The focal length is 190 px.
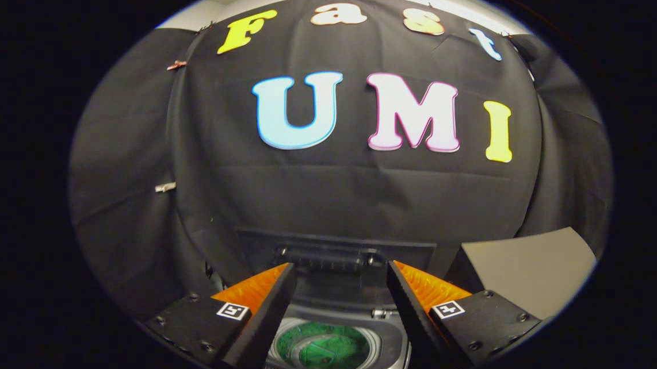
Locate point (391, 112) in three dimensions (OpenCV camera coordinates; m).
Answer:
(0.211, -0.285, 0.579)

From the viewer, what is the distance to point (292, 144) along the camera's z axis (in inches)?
25.25

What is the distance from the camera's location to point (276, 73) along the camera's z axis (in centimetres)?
57.6

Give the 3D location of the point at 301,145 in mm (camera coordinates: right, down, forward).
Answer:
(-96, -157, 639)

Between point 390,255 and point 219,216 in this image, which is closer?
point 390,255

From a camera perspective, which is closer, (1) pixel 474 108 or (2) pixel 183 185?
(1) pixel 474 108

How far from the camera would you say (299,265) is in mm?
300

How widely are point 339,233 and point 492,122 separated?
0.83 metres

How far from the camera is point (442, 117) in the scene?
558 mm

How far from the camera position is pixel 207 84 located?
0.60m

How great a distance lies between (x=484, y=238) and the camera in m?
0.64

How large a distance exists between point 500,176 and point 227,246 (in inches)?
52.71

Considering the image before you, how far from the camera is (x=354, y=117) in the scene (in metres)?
0.60

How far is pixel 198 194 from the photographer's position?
0.73 m

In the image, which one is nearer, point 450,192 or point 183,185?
point 450,192

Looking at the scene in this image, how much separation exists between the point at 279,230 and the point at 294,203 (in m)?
0.15

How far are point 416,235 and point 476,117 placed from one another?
0.61m

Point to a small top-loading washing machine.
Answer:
(393, 343)
